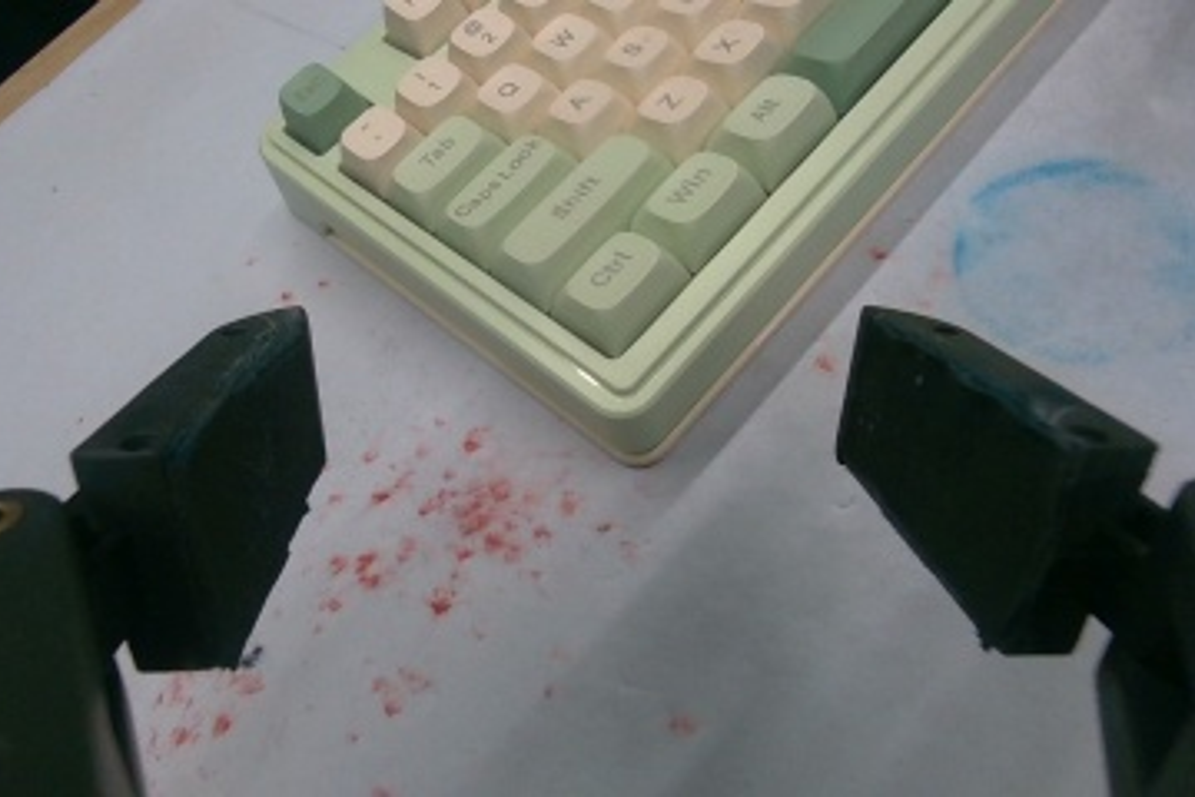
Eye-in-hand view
Query: The location of the Ctrl key at x=625, y=287: how do I move the keyboard at x=599, y=171 there, using the camera's left/right, up/down and forward/back?
a) 0.4 cm to the right / 2.7 cm down / 1.5 cm back
b) 0.4 cm to the right / 2.7 cm up / 1.5 cm back
Result: a)
Query: Does the Ctrl key span less than 5 cm in width?
a) No
b) Yes
Result: b)
